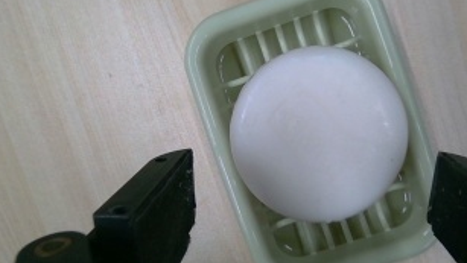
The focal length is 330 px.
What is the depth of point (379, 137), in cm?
11.2
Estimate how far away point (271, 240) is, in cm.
14.7
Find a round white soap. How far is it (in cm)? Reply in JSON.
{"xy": [320, 143], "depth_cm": 11.3}
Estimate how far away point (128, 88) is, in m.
0.171
